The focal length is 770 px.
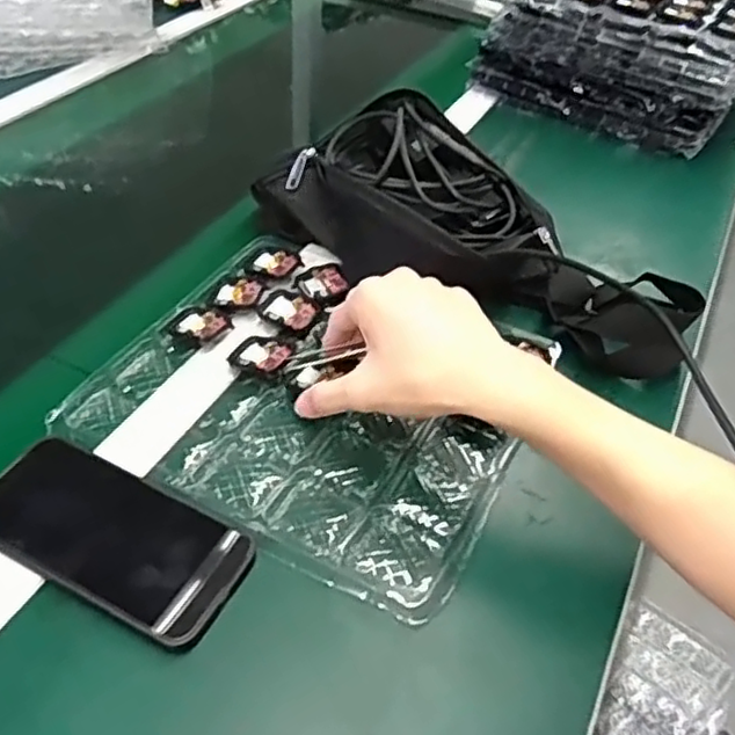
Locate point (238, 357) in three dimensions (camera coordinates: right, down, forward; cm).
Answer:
(-9.5, -0.7, 56.2)

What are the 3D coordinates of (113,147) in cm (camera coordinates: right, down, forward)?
(-35.4, -30.5, 105.8)

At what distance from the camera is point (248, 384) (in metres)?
0.547

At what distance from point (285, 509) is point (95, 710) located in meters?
0.153

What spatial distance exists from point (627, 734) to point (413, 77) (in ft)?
3.536

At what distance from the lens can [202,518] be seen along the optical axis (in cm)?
45.6

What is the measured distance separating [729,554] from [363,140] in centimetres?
47.2

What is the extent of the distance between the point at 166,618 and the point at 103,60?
0.772 metres

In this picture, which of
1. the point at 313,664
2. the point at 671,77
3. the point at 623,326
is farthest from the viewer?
the point at 671,77

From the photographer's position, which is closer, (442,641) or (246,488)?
(442,641)

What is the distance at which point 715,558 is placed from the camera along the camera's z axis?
1.329 ft

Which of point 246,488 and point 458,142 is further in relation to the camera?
point 458,142

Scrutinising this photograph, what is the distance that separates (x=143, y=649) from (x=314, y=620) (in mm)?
91

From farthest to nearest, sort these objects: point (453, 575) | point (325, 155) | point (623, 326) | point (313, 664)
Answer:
point (325, 155) → point (623, 326) → point (453, 575) → point (313, 664)

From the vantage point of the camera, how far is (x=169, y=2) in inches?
43.49

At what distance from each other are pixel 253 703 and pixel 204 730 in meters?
0.026

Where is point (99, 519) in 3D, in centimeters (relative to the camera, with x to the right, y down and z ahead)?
(-15.8, 9.0, 45.0)

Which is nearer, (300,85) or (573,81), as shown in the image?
(573,81)

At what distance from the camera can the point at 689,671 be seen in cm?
102.5

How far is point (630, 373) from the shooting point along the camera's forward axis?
591 mm

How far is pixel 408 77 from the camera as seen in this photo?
136.2cm

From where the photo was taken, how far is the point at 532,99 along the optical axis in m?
0.918

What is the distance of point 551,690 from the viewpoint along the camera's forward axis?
0.441 meters
